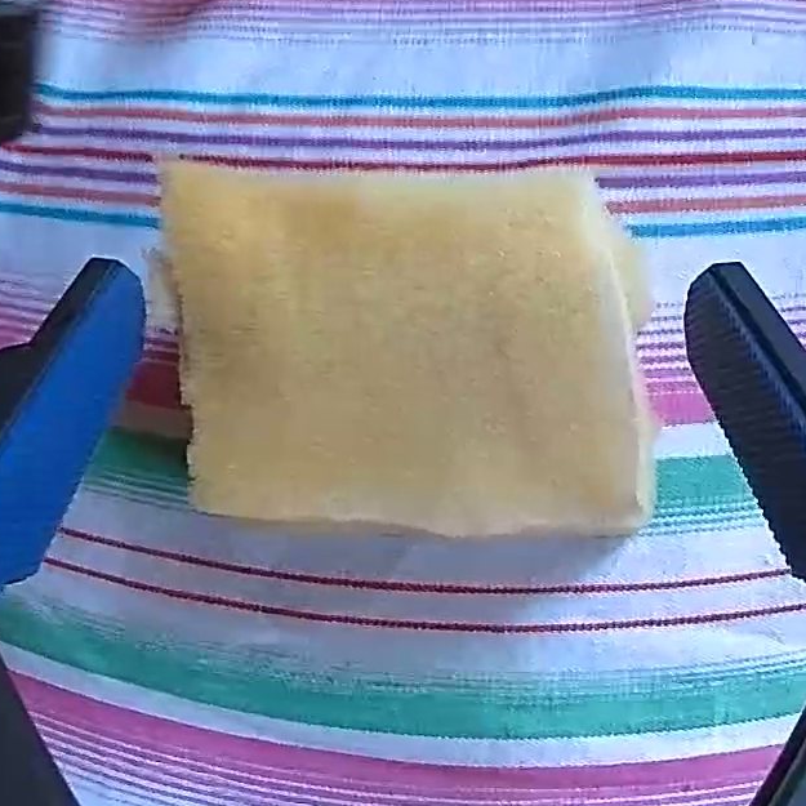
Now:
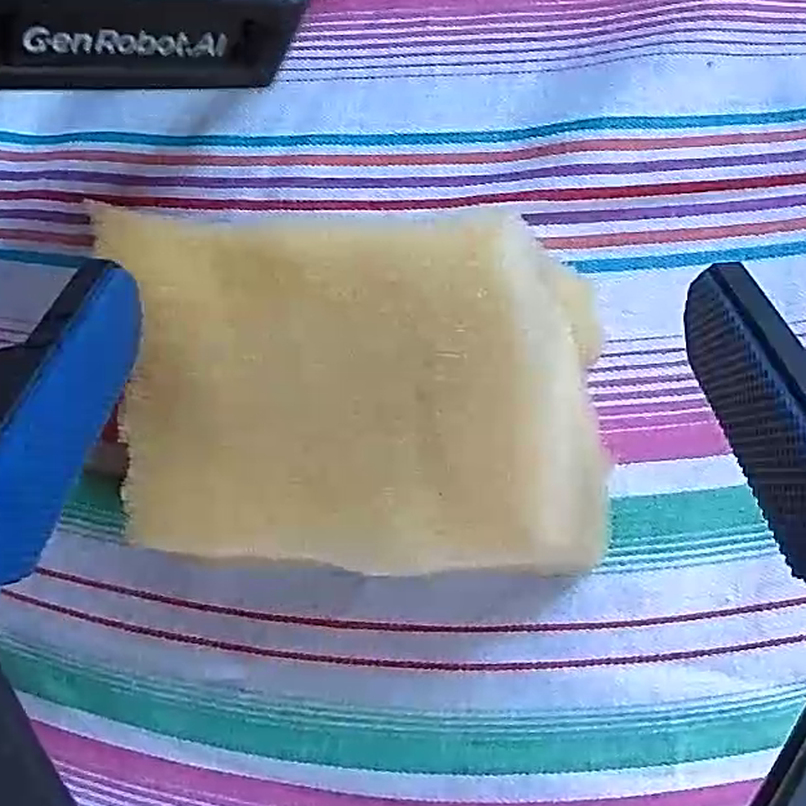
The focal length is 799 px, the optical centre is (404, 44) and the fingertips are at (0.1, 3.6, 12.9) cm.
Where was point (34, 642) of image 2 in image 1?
[67, 609]
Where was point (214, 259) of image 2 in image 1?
[280, 220]
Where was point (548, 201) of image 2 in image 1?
[598, 166]
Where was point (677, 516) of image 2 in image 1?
[721, 478]
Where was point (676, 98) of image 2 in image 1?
[721, 71]
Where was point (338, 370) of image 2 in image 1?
[406, 332]
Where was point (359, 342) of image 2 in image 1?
[427, 303]
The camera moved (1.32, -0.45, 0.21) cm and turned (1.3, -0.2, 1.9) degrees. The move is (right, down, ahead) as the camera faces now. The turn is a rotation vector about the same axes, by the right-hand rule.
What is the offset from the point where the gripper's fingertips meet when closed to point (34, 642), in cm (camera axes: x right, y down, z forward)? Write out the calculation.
Match in image 1: (67, 609)
Lens distortion: too large to triangulate
Depth by eye ≈ 12.4 cm
Right of the camera ≈ -8.1 cm
Down from the camera ≈ 13.2 cm
From the fingertips = (right, down, depth) − fingertips = (-8.1, 13.2, 12.4) − (0.1, 3.6, 12.9) = (-8.2, 9.6, -0.5) cm
Between the fingers? no
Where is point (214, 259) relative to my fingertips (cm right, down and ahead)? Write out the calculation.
Match in image 1: (280, 220)
Lens distortion: too large to triangulate
Depth by eye ≈ 13.1 cm
Right of the camera ≈ -3.3 cm
Down from the camera ≈ 3.7 cm
From the fingertips = (right, down, depth) − fingertips = (-3.3, 3.7, 13.1) − (0.1, 3.6, 12.9) = (-3.4, 0.1, 0.2) cm
Between the fingers? maybe
